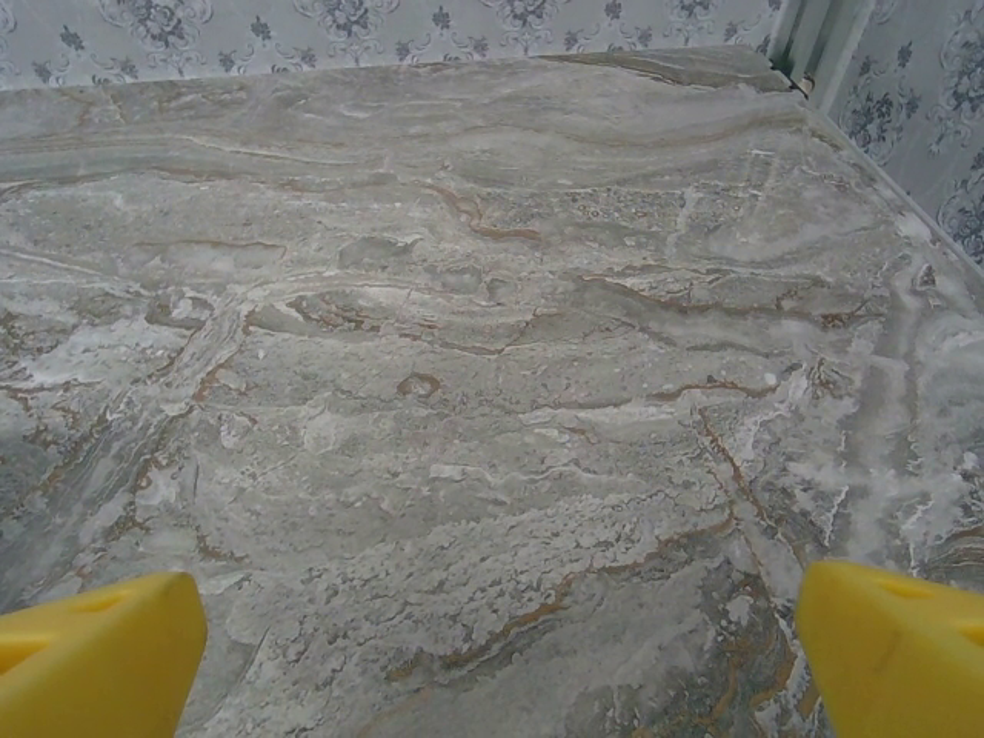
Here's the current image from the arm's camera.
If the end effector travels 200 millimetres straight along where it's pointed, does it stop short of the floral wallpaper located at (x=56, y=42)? yes
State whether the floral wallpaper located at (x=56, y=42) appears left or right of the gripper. left
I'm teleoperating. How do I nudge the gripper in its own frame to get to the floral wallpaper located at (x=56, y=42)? left 251 millimetres, up 91 millimetres and forward 315 millimetres
